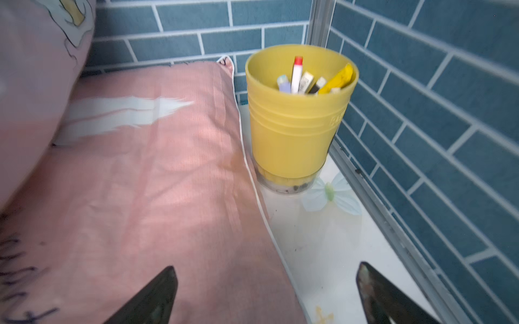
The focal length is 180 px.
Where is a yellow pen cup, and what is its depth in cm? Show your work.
Pixel: (294, 127)
Edge pixels: (247, 91), (338, 126)
Apparent span = √((338 − 247)² + (126 − 91)²) = 97 px
Physical span ≈ 10.2 cm
Distance = focal length × physical span / apparent span = 180 × 10.2 / 97 = 18.9 cm
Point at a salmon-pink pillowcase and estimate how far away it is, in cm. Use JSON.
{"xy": [167, 196], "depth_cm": 17.5}
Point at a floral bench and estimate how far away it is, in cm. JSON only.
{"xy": [322, 253], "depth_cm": 23.3}
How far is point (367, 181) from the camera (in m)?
0.352
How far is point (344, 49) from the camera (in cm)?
33.6
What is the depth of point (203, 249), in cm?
14.4
